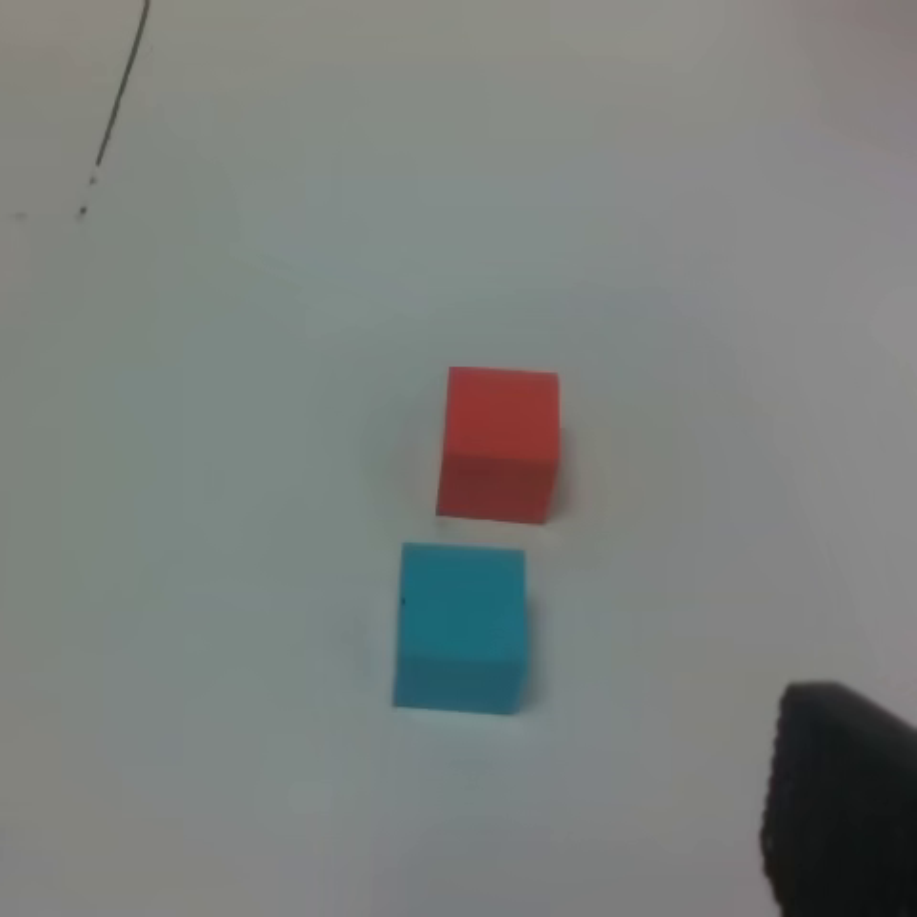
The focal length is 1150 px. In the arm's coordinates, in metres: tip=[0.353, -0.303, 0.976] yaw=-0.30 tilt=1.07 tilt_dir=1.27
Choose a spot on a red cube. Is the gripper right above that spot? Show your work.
Red cube: pixel (497, 440)
Going straight down, the gripper lands: below the image
Gap right in the image ≈ 0.062 m
Gap up in the image ≈ 0.196 m
Image right, in the arm's axes = (cos(yaw), sin(yaw)) = (cos(-0.30), sin(-0.30)) = (0.955, -0.296)
Image up, in the arm's axes = (-sin(yaw), cos(yaw)) = (0.296, 0.955)
Move = gap right · image right + gap up · image up = 0.062 · (0.955, -0.296) + 0.196 · (0.296, 0.955) = (0.117, 0.169) m
Target = tip + move = (0.353, -0.303) + (0.117, 0.169) = (0.470, -0.134) m
Length of the move = √(0.117² + 0.169²) = 0.206 m
Lined up (within 0.02 m)? 0.206 ≥ 0.02, so no
